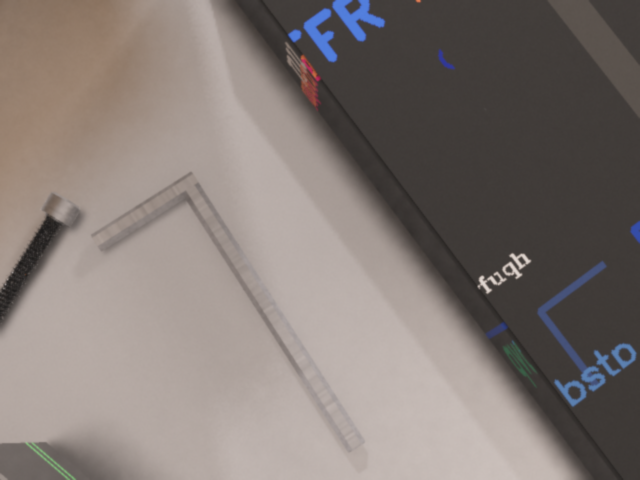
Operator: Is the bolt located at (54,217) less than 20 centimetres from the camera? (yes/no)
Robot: No.
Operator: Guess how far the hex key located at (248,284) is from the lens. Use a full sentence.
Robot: Relative to the camera, the hex key located at (248,284) sits at a depth of 38.4 centimetres.
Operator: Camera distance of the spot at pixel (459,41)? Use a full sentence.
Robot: In this image, the depth of the spot at pixel (459,41) is roughly 36.1 centimetres.
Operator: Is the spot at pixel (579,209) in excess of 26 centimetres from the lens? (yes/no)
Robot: Yes.
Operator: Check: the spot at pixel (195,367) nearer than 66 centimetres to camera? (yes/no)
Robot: Yes.
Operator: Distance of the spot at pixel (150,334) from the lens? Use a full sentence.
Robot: Along the camera's viewing axis, the spot at pixel (150,334) is 38.7 centimetres out.
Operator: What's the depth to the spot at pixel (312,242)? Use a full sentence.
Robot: The estimated depth of the spot at pixel (312,242) from the camera is 39.0 centimetres.
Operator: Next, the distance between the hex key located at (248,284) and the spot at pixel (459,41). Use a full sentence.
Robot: The segment joining the hex key located at (248,284) and the spot at pixel (459,41) has a length of 8.6 centimetres.
